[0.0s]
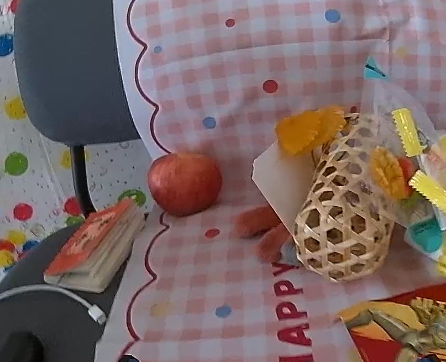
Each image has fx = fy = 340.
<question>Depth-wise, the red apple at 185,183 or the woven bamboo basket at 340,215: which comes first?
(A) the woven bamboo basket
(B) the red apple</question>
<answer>(A) the woven bamboo basket</answer>
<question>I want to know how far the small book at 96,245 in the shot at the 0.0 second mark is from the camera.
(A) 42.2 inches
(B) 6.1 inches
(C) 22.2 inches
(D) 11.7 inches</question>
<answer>(D) 11.7 inches</answer>
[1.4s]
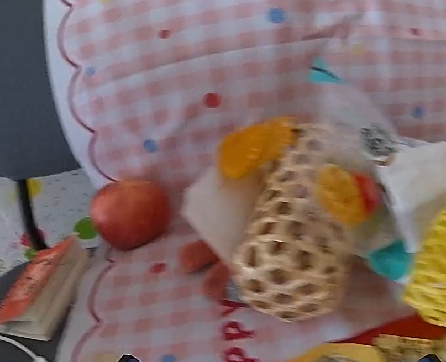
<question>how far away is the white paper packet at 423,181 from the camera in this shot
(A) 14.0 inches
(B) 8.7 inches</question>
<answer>(B) 8.7 inches</answer>
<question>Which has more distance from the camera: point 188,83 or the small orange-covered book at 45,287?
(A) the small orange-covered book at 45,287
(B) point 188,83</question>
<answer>(B) point 188,83</answer>
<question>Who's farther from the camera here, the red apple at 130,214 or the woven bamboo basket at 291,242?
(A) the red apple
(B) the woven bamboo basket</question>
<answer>(A) the red apple</answer>
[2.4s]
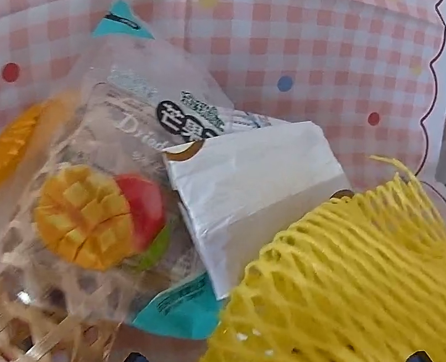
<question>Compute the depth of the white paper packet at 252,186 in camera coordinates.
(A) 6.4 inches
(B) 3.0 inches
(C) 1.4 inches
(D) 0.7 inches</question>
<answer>(A) 6.4 inches</answer>
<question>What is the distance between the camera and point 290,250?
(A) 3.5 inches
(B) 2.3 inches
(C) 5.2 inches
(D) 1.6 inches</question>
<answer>(C) 5.2 inches</answer>
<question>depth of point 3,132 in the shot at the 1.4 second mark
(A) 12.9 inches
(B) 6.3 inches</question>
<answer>(A) 12.9 inches</answer>
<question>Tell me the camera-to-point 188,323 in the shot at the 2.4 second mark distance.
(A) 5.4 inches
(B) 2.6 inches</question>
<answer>(A) 5.4 inches</answer>
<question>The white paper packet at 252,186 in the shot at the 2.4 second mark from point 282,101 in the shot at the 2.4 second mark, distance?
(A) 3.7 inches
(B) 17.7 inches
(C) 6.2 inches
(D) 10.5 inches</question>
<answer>(C) 6.2 inches</answer>
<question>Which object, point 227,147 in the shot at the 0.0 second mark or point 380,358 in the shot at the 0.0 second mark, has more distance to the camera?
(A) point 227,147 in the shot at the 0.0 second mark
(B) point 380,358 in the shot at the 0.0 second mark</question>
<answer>(A) point 227,147 in the shot at the 0.0 second mark</answer>
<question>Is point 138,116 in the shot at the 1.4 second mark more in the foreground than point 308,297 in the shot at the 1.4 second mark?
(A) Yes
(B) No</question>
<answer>(B) No</answer>
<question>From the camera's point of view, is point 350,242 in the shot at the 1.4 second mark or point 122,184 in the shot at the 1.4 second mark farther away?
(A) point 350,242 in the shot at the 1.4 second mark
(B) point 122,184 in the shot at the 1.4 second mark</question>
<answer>(B) point 122,184 in the shot at the 1.4 second mark</answer>
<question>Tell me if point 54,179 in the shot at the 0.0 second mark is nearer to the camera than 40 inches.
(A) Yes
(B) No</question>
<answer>(A) Yes</answer>
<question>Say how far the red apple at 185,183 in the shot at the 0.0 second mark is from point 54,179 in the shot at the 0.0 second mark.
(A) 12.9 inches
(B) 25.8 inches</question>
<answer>(A) 12.9 inches</answer>
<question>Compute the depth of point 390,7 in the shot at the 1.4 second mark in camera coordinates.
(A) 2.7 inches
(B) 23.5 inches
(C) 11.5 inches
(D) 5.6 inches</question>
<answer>(C) 11.5 inches</answer>
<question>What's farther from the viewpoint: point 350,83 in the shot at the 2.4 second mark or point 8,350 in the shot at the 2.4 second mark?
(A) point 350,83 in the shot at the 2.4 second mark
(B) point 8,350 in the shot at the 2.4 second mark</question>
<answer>(A) point 350,83 in the shot at the 2.4 second mark</answer>
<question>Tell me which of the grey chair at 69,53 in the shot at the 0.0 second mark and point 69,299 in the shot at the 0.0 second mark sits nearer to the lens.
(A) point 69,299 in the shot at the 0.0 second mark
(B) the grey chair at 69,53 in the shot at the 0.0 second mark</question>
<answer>(A) point 69,299 in the shot at the 0.0 second mark</answer>
